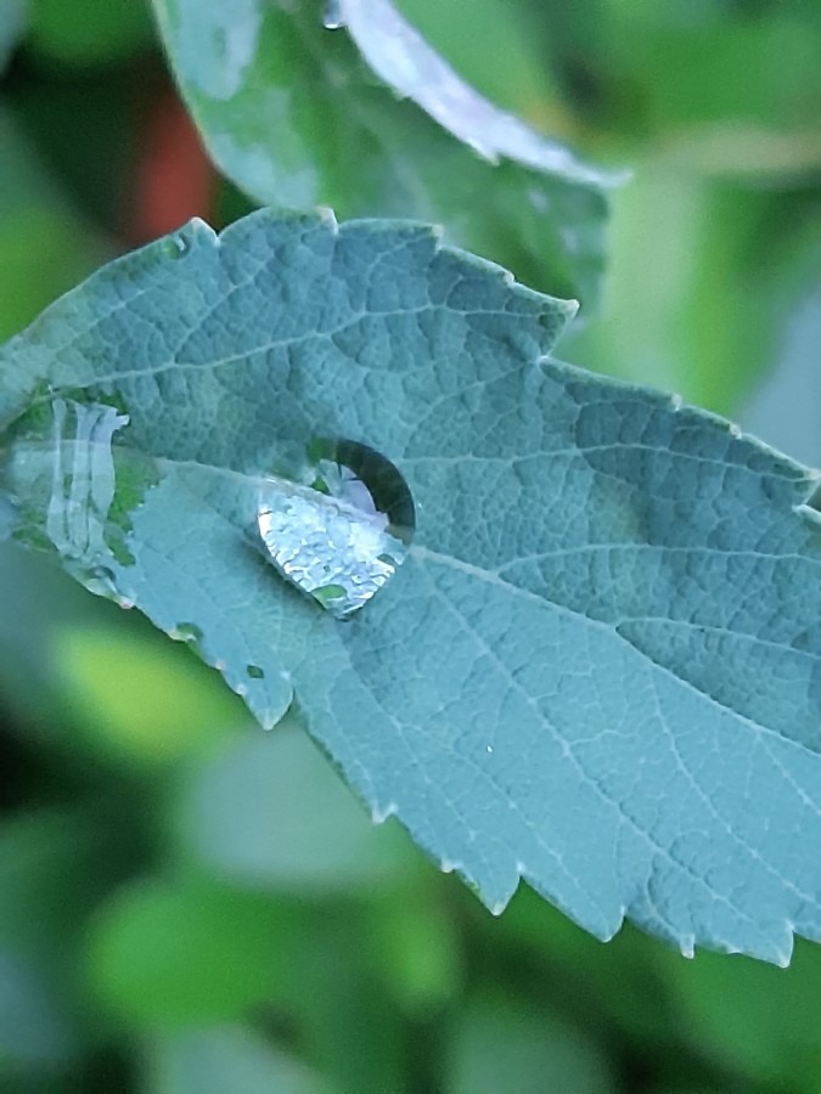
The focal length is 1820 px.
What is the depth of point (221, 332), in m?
0.15
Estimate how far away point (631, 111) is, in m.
0.22
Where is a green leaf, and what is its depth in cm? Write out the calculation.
Position in the image: (285, 819)
Opposite edges: (190, 783), (406, 870)
Size in pixels = sqrt((406 - 190)**2 + (870 - 783)**2) = 233 px
Physical size ~ 2.6 cm
Depth = focal length * physical size / size in pixels = 1820 * 2.6 / 233 = 20.3 cm
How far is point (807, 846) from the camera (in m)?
0.15
